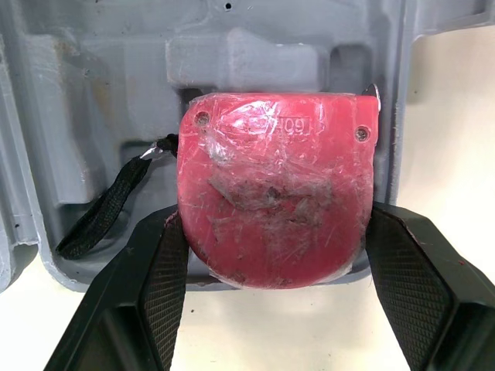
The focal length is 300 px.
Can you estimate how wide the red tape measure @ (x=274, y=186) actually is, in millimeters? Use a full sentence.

The red tape measure @ (x=274, y=186) measures 57 mm across.

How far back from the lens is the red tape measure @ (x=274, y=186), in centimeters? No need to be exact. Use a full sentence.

In camera coordinates, the red tape measure @ (x=274, y=186) has a depth of 8 cm.

